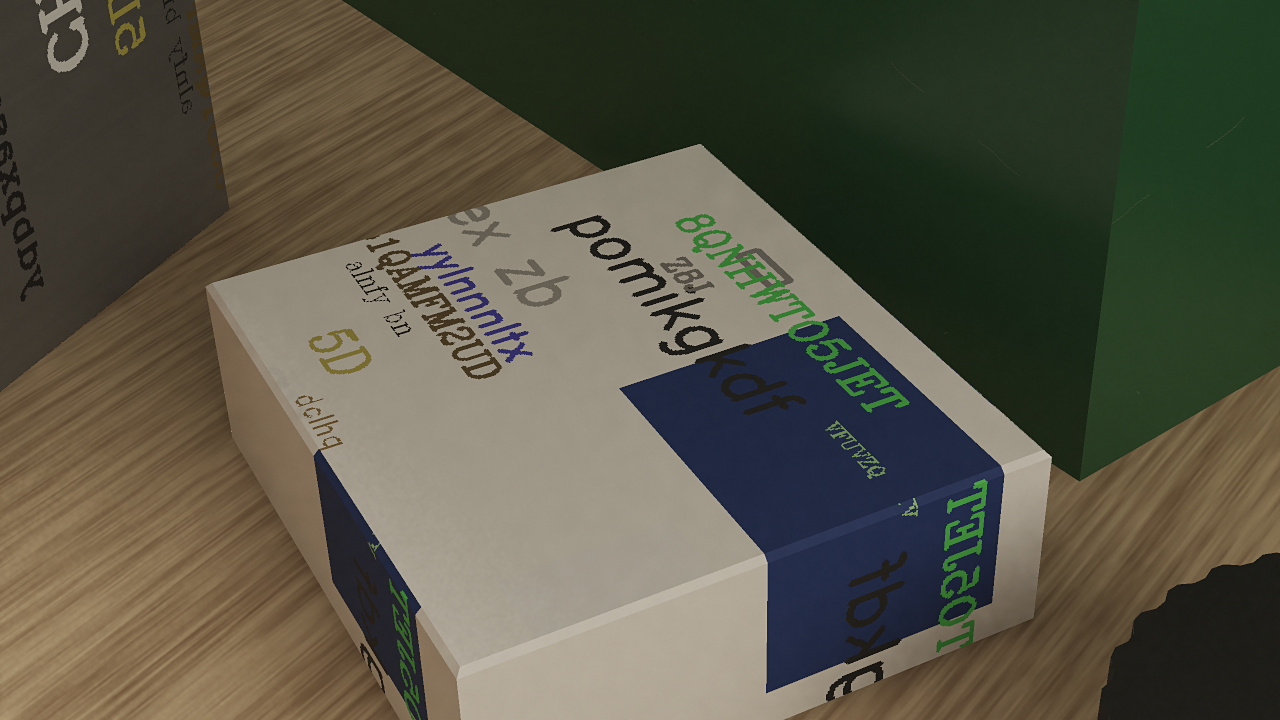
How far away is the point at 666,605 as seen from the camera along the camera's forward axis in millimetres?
224

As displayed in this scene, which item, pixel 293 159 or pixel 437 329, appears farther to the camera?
pixel 293 159

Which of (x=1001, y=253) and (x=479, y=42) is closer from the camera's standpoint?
(x=1001, y=253)

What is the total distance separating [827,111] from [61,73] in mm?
110

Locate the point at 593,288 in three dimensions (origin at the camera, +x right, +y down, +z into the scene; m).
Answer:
(-0.006, -0.009, 0.272)

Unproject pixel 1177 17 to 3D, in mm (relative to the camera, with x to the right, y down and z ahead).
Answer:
(64, -41, 244)

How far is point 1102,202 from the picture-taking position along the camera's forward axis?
25.5 cm

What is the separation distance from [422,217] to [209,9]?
3.68 inches

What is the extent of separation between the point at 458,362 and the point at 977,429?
0.213ft

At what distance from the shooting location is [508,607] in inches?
8.74

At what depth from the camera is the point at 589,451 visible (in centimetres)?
24.4

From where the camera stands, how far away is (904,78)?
0.909 feet

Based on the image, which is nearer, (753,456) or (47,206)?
(753,456)

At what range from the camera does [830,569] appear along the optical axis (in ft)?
0.766

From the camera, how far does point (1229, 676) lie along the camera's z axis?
20.5cm

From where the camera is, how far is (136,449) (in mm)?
291

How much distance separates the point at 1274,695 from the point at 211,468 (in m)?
0.149

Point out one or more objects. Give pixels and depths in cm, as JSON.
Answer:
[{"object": "box", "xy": [624, 457], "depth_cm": 24.3}]
